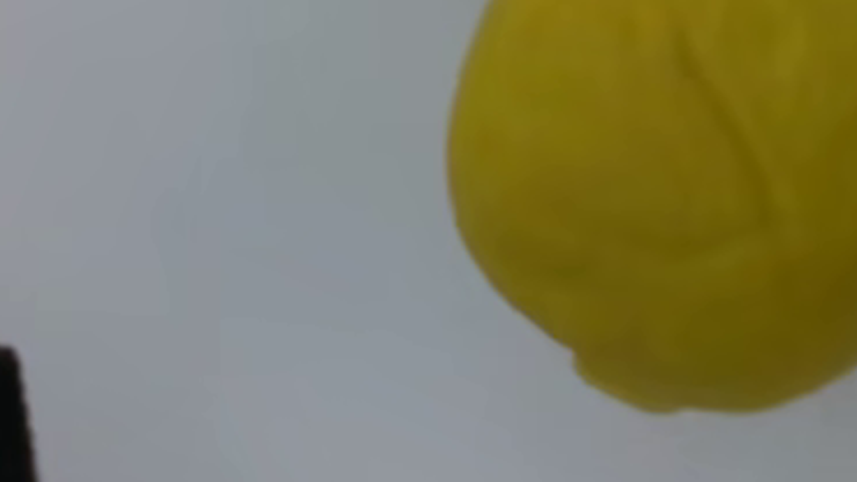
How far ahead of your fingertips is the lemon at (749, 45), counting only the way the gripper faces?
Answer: It's 3.6 cm.
